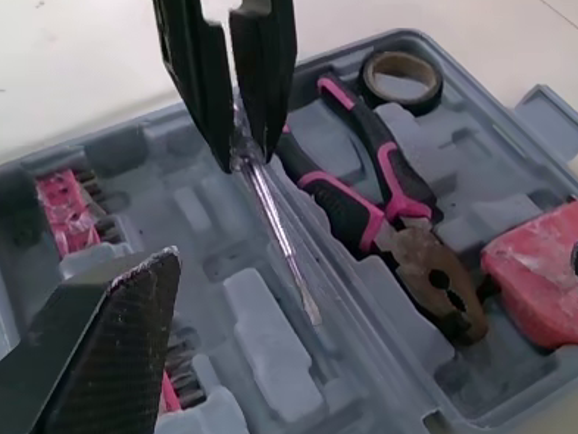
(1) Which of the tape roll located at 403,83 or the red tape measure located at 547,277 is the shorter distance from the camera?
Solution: The red tape measure
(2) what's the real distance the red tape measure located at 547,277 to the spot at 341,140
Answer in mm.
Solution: 116 mm
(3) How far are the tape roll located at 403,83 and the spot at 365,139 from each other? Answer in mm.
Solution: 50 mm
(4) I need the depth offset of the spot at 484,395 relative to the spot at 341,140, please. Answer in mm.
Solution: -79 mm
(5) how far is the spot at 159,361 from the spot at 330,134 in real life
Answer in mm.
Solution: 208 mm
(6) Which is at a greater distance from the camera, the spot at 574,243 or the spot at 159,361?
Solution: The spot at 574,243
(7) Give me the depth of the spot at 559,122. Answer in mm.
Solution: 265 mm
